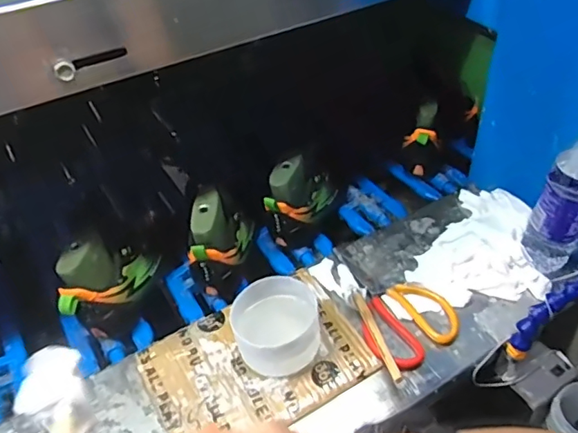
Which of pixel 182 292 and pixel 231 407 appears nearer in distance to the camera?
pixel 231 407

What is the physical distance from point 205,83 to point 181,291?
1.809 ft

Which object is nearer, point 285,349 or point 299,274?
point 285,349

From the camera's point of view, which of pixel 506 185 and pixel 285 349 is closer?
pixel 285 349

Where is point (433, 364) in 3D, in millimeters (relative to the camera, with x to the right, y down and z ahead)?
(170, 174, 590)

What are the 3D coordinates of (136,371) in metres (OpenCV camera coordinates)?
(-0.173, 0.179, 0.610)

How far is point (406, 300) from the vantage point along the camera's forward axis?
653 millimetres

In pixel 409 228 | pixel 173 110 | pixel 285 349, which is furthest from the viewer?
pixel 173 110

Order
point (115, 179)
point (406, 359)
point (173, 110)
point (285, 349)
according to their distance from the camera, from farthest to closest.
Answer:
point (173, 110)
point (115, 179)
point (406, 359)
point (285, 349)

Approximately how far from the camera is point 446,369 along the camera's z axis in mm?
585

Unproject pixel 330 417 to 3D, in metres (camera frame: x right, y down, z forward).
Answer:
(0.045, 0.215, 0.546)

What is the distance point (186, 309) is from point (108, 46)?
44.9 cm

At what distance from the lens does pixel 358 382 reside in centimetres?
57.6

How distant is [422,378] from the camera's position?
578 millimetres

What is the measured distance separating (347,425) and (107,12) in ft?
2.36

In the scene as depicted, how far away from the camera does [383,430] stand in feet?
1.33

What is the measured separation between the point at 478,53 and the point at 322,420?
1.908 ft

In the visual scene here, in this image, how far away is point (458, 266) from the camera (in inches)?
26.93

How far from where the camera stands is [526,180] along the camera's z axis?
742mm

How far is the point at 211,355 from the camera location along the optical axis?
2.007ft

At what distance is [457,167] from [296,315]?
0.48 m

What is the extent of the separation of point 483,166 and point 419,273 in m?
0.24

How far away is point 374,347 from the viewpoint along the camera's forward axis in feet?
1.95
